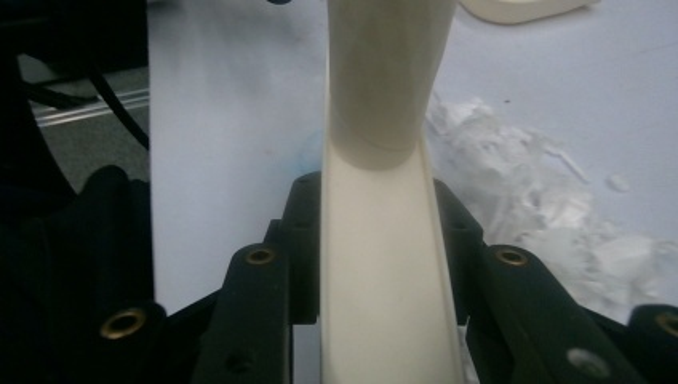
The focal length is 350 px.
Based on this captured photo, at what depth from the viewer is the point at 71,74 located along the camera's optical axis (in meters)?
1.135

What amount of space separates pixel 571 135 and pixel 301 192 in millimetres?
189

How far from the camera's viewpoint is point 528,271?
2.65 inches

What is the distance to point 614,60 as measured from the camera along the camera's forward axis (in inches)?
9.67

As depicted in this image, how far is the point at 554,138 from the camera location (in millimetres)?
206

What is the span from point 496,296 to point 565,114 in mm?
201

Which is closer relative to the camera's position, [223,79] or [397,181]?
[397,181]

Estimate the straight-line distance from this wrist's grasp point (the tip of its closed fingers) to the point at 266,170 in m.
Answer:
0.098

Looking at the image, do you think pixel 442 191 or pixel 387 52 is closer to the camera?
pixel 387 52

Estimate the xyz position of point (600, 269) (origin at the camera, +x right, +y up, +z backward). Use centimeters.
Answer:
(12.2, -3.6, -16.1)

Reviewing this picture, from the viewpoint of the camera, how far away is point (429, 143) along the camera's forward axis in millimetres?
204

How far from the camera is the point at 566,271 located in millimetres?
159

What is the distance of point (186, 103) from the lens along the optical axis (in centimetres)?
22.6

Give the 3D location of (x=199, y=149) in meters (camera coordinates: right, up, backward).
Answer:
(-0.082, 0.025, -0.205)

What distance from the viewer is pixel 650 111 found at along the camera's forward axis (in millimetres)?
217

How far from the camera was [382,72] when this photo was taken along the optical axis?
0.077m

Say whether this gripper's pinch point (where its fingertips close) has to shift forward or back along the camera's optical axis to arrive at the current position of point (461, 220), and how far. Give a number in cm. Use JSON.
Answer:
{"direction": "back", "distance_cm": 2.6}

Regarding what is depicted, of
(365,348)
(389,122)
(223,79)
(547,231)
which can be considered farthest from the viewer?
(223,79)

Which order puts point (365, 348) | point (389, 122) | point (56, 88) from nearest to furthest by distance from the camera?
1. point (365, 348)
2. point (389, 122)
3. point (56, 88)

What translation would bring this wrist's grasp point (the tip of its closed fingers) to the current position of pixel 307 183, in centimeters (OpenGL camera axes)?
(-1.8, 0.9, 0.9)

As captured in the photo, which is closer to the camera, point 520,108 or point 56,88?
point 520,108

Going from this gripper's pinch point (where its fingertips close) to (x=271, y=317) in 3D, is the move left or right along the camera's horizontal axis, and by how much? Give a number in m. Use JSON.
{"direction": "left", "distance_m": 0.020}

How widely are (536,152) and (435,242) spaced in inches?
6.05

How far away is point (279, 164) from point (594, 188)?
173mm

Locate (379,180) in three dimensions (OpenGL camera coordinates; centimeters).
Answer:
(1.1, 0.3, -9.1)

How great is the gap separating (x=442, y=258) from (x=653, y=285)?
0.485 ft

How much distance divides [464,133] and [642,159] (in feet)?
0.328
